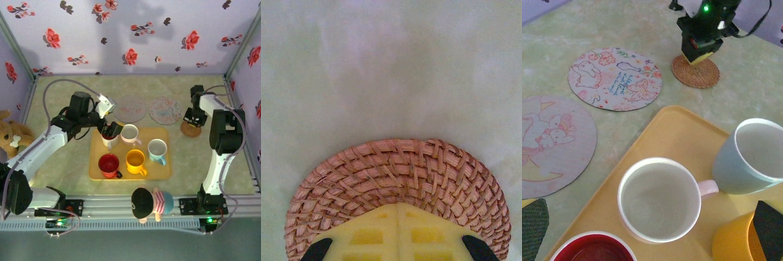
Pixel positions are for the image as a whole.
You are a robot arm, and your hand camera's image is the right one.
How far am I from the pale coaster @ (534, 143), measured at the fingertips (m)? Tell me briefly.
Straight-line range from the fingertips to the pale coaster @ (534, 143): 0.290 m.
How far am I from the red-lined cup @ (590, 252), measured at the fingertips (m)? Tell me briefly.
Straight-line range from the fingertips to the red-lined cup @ (590, 252): 0.204 m.
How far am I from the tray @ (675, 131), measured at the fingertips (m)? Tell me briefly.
Straight-line range from the fingertips to the tray @ (675, 131): 0.280 m.
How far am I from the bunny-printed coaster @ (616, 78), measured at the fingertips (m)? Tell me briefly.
Straight-line range from the fingertips to the bunny-printed coaster @ (616, 78): 0.359 m.
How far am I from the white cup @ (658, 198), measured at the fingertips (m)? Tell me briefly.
Straight-line range from the fingertips to the white cup @ (658, 198): 0.210 m.
